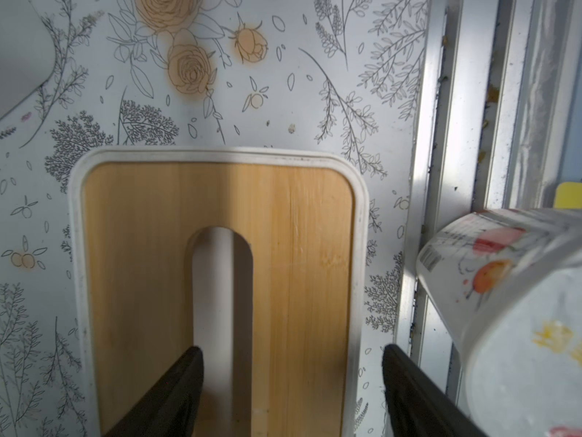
<question>Depth estimate for the spot at x=132, y=60, please.</question>
<answer>~5.8 in</answer>
<question>Is the printed tub @ x=522, y=303 more than 5 in from where the picture was taken? (yes/no)</question>
<answer>no</answer>
<question>Camera-to-spot at x=453, y=247 range?</question>
<answer>~5.0 in</answer>
<question>Along the viewing direction, how far away is the spot at x=79, y=206?</question>
<answer>~3.6 in</answer>
<question>How far does the camera sit from the spot at x=371, y=231?</question>
<answer>~6.3 in</answer>
<question>Say the depth of the spot at x=10, y=110.</question>
<answer>~6.0 in</answer>
<question>Depth estimate for the spot at x=279, y=60, please.</question>
<answer>~5.8 in</answer>
